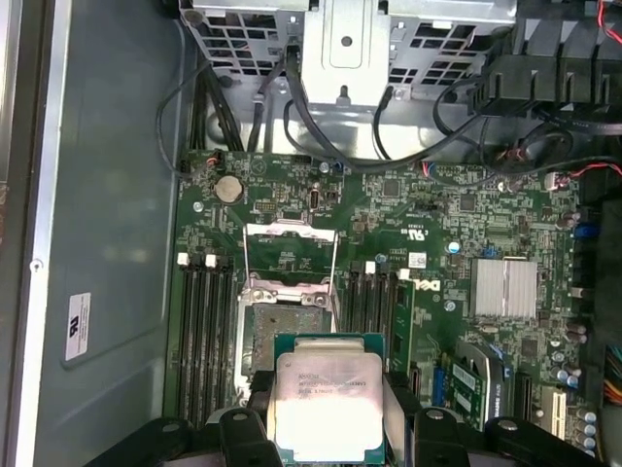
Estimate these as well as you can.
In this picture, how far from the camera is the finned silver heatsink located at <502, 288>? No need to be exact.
roughly 277 mm
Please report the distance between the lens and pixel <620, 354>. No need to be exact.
roughly 258 mm
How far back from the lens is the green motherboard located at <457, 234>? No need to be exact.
roughly 290 mm
